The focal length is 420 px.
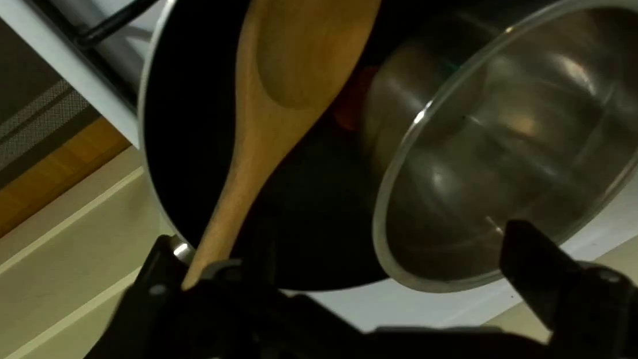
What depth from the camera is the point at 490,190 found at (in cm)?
29.1

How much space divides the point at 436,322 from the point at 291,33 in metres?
0.25

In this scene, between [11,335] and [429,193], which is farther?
[11,335]

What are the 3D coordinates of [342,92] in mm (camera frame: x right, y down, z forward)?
(14, -53, 261)

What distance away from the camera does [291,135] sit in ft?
0.74

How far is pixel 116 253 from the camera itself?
101.3 centimetres

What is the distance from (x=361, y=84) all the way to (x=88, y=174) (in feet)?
4.30

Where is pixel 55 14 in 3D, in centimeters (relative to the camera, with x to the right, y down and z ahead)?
(-13.8, -8.6, 22.0)

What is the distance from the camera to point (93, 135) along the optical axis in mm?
1250

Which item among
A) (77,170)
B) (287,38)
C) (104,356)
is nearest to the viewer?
(104,356)

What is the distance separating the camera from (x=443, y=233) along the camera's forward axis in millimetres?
280

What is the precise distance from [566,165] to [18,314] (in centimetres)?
124.6

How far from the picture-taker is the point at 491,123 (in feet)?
0.95

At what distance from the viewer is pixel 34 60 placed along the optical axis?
1.08 meters

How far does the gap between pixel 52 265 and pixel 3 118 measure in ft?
1.41

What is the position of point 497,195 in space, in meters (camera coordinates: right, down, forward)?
(0.120, 0.011, 0.289)

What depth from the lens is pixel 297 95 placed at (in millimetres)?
221

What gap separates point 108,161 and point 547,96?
4.375ft

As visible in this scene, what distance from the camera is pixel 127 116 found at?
0.804ft

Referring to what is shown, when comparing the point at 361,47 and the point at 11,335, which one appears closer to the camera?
the point at 361,47

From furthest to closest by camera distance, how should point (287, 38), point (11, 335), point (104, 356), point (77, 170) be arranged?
point (77, 170)
point (11, 335)
point (287, 38)
point (104, 356)

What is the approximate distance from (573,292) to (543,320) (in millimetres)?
36
